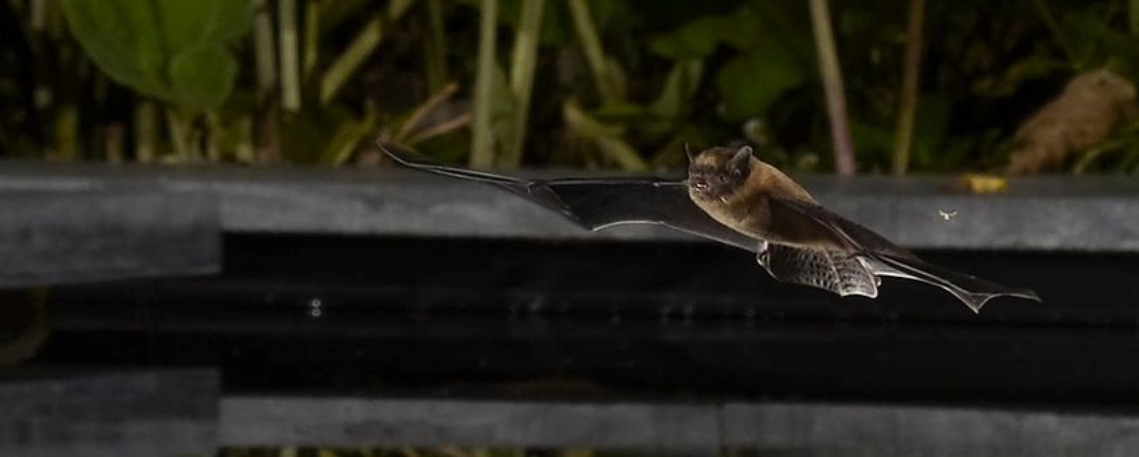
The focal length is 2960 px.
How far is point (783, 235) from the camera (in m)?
0.833
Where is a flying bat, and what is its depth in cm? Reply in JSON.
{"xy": [739, 223], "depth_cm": 82.8}
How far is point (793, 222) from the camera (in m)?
0.840
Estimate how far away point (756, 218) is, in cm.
83.1
